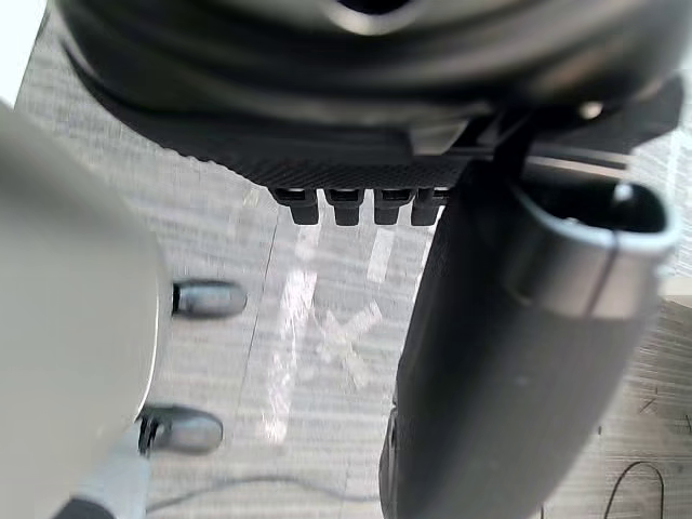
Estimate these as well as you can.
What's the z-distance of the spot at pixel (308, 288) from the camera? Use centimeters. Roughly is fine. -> About 63 cm.
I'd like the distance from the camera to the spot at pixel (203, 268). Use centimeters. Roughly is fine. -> About 56 cm.
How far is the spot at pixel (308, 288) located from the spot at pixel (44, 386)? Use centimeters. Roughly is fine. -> About 49 cm.
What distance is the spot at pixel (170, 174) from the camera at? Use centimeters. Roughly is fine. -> About 54 cm.
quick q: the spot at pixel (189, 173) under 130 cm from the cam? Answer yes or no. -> Yes.
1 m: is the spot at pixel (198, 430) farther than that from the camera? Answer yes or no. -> No.
